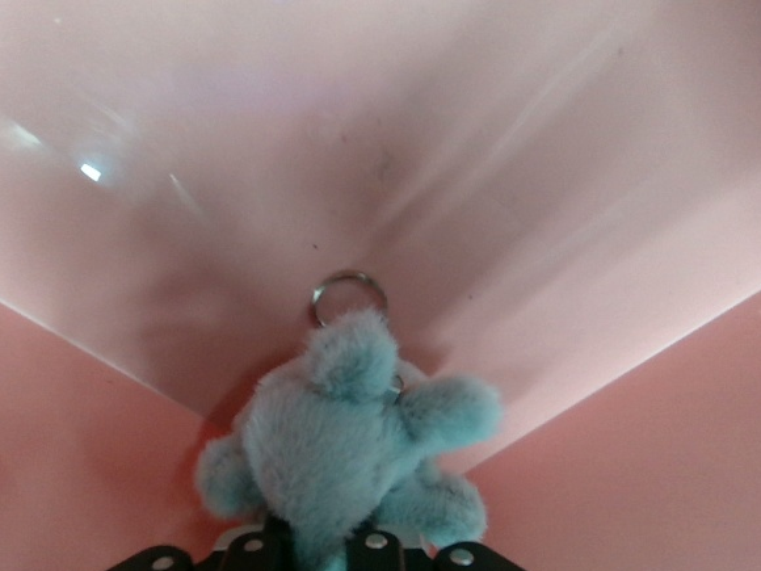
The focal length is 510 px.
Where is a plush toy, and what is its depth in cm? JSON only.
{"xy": [332, 449], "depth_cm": 13.1}
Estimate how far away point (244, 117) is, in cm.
13.1
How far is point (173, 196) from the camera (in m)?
0.142
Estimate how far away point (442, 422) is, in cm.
13.8
